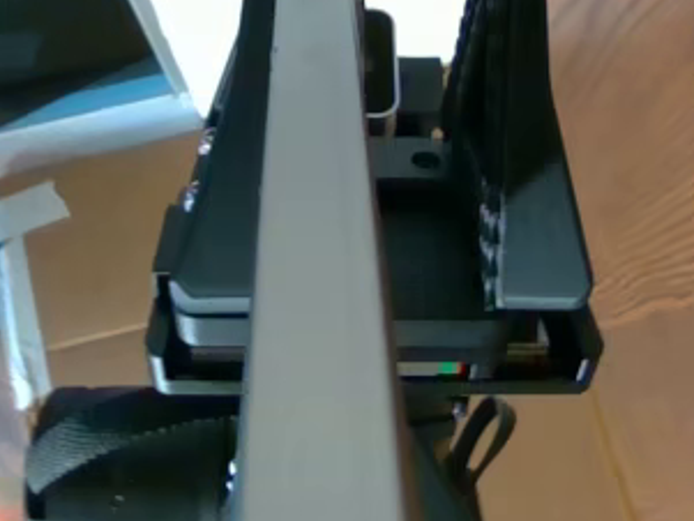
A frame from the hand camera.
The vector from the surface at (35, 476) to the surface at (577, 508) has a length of seventy centimetres.
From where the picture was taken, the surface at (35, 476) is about twenty-one centimetres away.
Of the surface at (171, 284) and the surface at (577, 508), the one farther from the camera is the surface at (577, 508).
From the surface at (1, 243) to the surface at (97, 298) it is thirteen centimetres.
